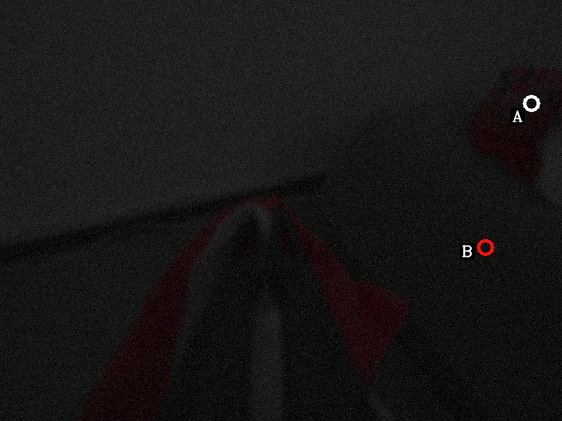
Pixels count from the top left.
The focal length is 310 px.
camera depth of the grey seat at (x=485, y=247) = 34.6 cm
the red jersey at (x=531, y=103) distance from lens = 31.5 cm
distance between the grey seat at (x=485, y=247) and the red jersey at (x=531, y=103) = 15.2 cm
